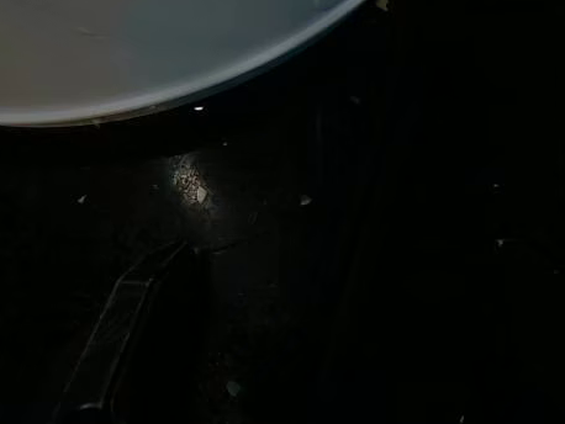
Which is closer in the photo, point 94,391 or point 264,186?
point 94,391

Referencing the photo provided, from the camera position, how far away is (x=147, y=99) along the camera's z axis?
98 millimetres

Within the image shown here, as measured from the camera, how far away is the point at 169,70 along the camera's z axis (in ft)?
0.357

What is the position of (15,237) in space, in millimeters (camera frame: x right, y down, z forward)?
(-58, 5, 113)

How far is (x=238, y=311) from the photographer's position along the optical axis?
0.102 m

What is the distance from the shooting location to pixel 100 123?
0.111 meters

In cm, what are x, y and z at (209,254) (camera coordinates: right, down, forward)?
(-1.5, 0.9, 10.6)

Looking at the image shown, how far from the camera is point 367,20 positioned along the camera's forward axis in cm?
12.2

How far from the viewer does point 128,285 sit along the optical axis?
0.083 metres

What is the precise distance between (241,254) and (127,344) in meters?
0.038

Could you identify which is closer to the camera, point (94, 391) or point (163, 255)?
point (94, 391)

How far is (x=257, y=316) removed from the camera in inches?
4.00

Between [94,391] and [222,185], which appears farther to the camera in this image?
[222,185]

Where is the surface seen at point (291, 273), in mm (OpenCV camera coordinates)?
(2, 13, 104)

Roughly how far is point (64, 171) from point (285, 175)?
0.050 m

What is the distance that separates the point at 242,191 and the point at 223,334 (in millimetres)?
31

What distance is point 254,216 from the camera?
0.109 metres

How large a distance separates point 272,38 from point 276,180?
30mm

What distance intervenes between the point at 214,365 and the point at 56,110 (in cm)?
6.0

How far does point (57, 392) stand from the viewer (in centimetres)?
6.9
